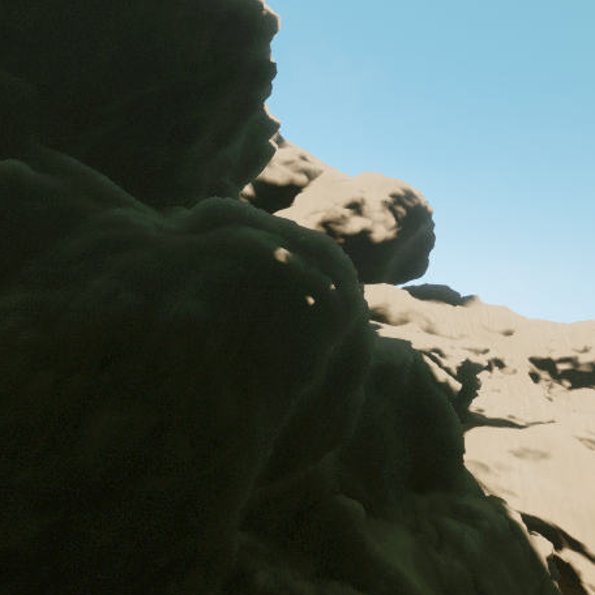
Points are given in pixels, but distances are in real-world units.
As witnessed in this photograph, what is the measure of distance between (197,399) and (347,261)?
12.0 meters

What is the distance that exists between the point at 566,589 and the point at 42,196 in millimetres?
55400

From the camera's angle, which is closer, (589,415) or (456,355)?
(456,355)

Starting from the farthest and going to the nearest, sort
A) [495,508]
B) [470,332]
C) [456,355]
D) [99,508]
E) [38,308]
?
[470,332]
[456,355]
[495,508]
[38,308]
[99,508]

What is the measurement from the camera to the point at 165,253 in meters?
17.1

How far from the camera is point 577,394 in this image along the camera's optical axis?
64.0 metres

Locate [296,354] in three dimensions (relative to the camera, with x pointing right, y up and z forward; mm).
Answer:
(-70, -2026, 15518)

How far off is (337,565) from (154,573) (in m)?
9.78

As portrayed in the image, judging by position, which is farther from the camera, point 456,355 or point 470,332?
point 470,332

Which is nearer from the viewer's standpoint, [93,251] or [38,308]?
[38,308]

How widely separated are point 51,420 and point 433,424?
2645cm

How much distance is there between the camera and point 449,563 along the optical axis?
76.8 ft

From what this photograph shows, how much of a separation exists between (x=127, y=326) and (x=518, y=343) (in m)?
69.6

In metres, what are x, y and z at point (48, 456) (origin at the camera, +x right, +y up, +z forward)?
(-6.90, -4.34, 11.56)

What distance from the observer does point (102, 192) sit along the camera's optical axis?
21105mm

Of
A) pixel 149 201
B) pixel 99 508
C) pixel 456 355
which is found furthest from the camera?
pixel 456 355

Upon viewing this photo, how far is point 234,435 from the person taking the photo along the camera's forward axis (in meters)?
12.8

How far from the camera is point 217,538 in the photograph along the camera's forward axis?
13626 mm

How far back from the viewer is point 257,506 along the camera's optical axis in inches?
864

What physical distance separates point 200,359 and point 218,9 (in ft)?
96.6

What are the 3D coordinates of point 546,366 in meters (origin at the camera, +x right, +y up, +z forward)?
(38.09, -10.26, 67.08)

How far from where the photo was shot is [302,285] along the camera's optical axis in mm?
16479

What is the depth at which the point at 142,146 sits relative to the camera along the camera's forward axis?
27.0m
